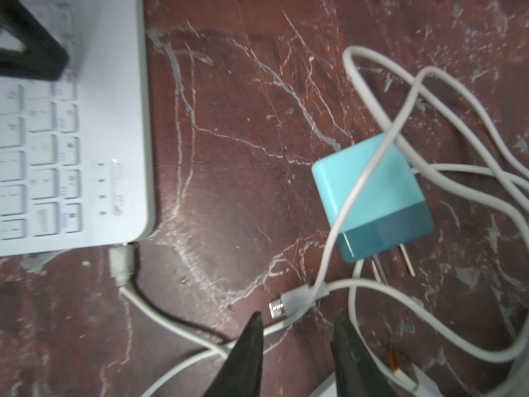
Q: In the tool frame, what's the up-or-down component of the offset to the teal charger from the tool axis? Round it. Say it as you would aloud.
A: Up by four centimetres.
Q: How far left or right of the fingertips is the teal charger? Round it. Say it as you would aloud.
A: Right by four centimetres.
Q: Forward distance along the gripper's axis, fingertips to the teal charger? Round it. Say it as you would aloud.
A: Two centimetres.
